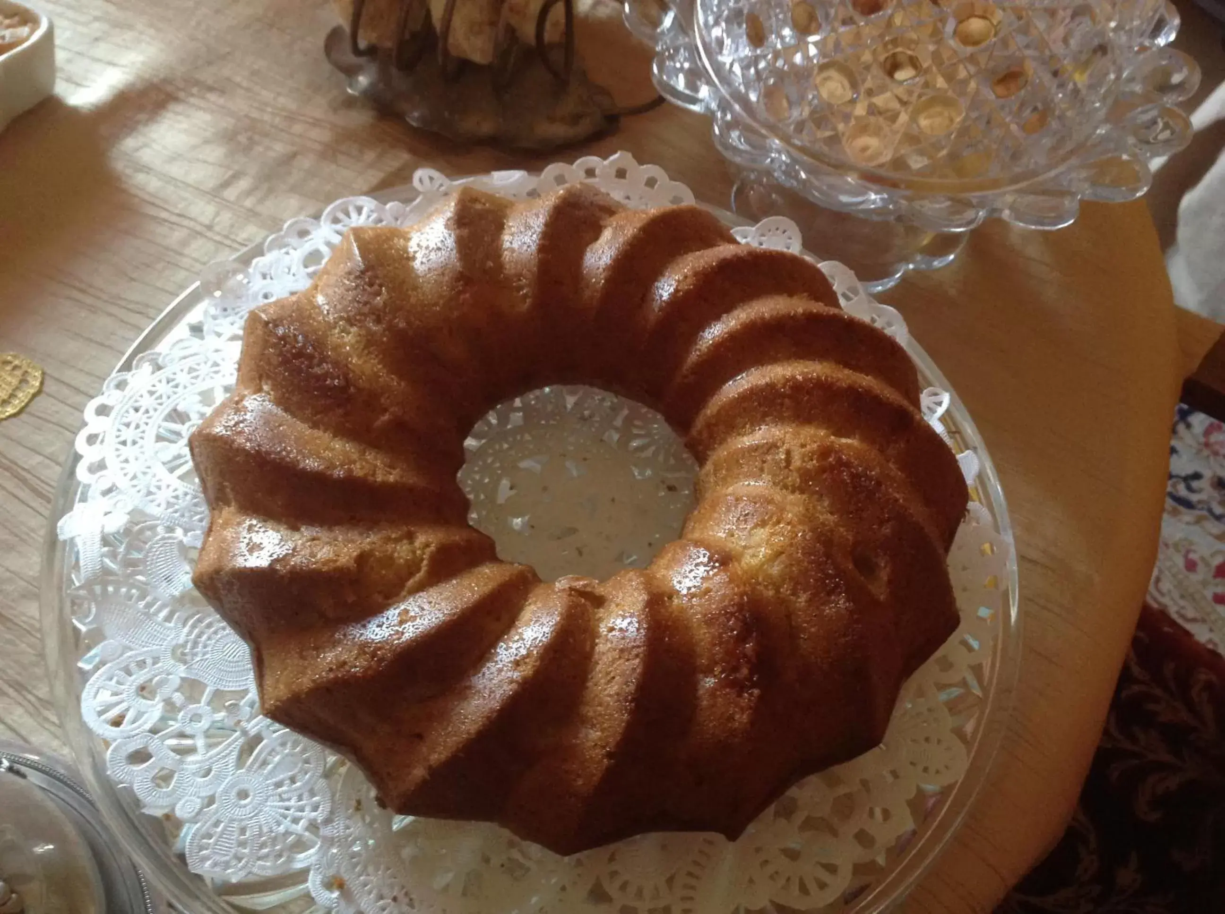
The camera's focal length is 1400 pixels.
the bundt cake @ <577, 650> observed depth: 43 cm
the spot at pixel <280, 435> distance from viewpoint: 45 cm
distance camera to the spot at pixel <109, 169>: 63 cm
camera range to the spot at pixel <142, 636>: 47 cm
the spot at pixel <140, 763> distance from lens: 45 cm
